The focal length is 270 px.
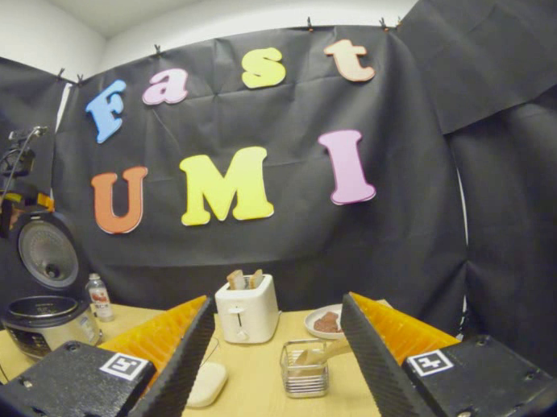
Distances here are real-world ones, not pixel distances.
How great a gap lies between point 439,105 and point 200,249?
47.05 inches

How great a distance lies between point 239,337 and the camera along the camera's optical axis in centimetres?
54.8

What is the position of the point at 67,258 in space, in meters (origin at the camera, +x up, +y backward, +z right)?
(-0.139, -0.448, -0.490)

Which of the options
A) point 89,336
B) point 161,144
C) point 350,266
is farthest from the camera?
point 161,144

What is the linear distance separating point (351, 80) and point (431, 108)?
0.387 meters

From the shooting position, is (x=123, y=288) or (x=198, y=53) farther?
(x=198, y=53)

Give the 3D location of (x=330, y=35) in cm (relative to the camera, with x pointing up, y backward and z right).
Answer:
(98.5, -101.4, 27.0)

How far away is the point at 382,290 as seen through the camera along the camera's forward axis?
2.866 feet

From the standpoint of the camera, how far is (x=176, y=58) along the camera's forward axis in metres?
1.066

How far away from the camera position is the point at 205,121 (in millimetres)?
998

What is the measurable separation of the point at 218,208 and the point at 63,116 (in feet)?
3.827

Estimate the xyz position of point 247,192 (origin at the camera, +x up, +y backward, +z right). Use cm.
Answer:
(6.5, -95.2, -11.3)

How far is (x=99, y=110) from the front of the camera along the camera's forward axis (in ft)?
3.428

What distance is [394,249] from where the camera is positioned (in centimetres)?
88.6

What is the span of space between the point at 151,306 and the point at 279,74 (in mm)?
1258

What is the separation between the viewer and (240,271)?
2.249 ft

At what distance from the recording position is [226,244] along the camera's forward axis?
0.928 metres

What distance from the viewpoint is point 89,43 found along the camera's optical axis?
1176mm

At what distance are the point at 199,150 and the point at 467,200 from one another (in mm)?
1100

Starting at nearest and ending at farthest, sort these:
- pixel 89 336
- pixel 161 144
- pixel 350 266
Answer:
pixel 89 336 → pixel 350 266 → pixel 161 144

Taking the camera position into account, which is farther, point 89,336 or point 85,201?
point 85,201

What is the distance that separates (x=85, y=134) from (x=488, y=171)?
5.949 feet

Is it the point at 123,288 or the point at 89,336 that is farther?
the point at 123,288
